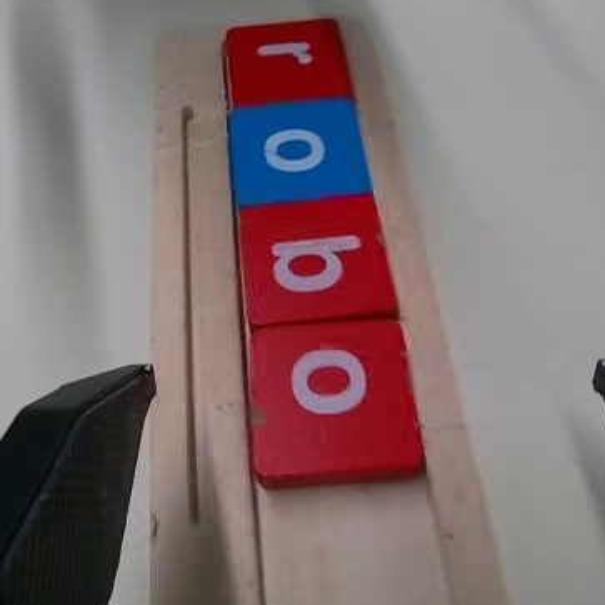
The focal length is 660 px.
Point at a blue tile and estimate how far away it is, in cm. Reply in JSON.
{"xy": [295, 152], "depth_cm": 15.6}
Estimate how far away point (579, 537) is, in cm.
12.6
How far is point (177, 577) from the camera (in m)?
0.121
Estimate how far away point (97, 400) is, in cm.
8.3
